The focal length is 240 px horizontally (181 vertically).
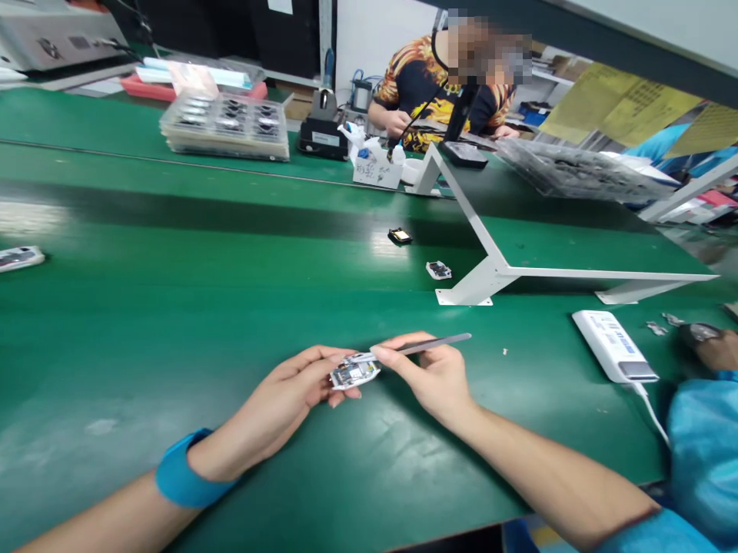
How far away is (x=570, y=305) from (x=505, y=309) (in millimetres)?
157

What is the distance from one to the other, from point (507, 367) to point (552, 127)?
621mm

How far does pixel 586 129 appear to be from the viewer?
1.491ft

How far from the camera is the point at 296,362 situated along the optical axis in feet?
0.851

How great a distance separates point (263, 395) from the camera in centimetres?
22.0

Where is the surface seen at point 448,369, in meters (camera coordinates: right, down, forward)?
(0.079, 0.122, 0.232)

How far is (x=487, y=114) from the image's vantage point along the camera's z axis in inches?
32.77

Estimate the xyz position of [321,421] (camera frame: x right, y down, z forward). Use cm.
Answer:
(-4.9, 20.5, 26.8)

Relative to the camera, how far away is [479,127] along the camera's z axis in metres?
0.900

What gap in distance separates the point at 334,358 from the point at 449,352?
0.389 feet

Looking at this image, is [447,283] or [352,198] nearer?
[447,283]

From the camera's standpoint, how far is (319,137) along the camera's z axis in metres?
0.636

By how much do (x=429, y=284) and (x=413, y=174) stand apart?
429 mm

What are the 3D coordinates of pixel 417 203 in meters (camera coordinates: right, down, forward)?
(0.132, -0.261, 0.641)

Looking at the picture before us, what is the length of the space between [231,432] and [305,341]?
13.7 cm

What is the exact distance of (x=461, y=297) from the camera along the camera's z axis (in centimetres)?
36.4

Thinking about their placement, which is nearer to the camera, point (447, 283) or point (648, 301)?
point (447, 283)

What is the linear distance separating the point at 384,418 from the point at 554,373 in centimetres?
26.3

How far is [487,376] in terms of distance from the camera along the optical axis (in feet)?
1.036

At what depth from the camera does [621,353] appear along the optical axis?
32.7 cm
